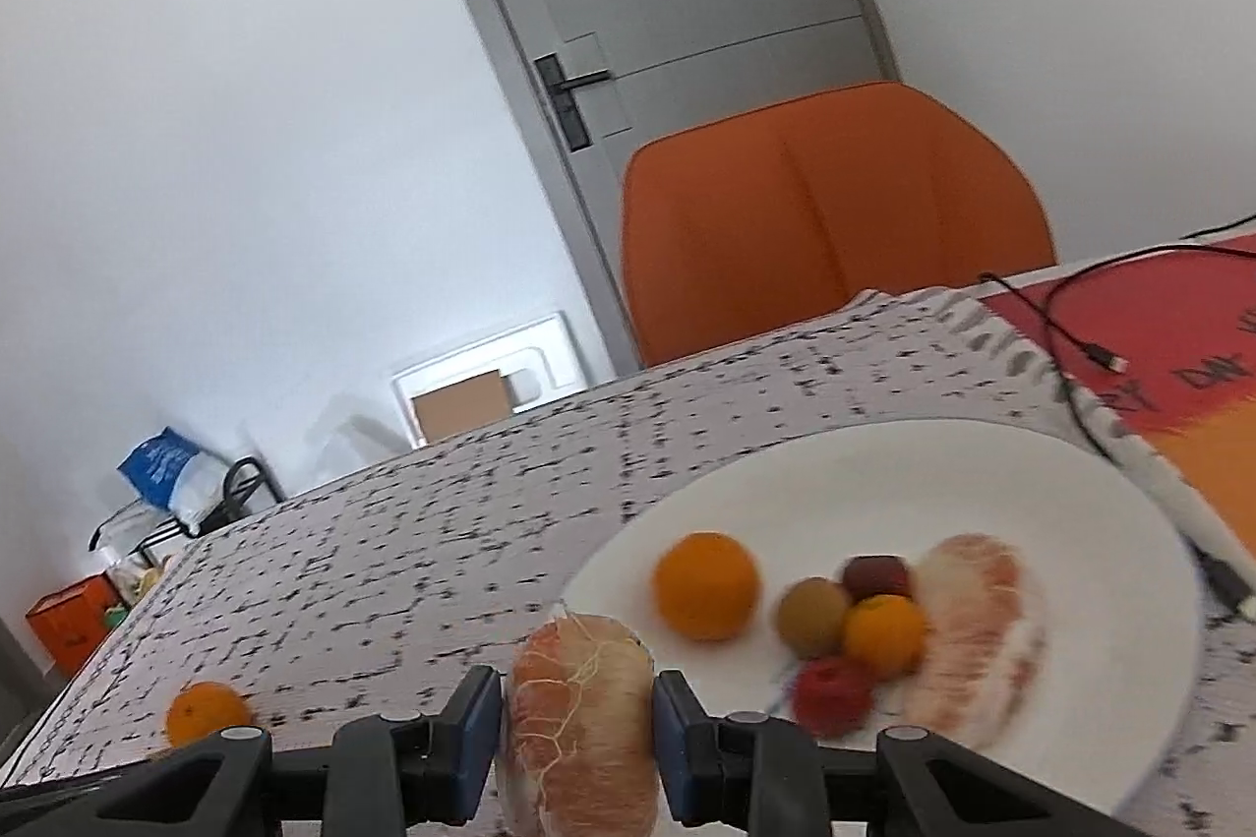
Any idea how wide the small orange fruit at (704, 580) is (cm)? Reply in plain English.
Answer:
The real width of the small orange fruit at (704, 580) is roughly 3.6 cm.
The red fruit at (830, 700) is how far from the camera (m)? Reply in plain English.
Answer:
The distance between the lens and the red fruit at (830, 700) is 0.192 m.
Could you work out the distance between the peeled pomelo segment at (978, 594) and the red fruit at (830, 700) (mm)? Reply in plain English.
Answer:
In the real scene, the peeled pomelo segment at (978, 594) and the red fruit at (830, 700) are separated by 57 mm, point to point.
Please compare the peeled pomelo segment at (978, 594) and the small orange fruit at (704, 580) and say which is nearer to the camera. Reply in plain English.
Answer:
Of the peeled pomelo segment at (978, 594) and the small orange fruit at (704, 580), nearest the camera position is the peeled pomelo segment.
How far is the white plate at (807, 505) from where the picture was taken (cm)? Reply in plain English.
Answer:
Looking through the camera, the white plate at (807, 505) is about 27.2 cm away.
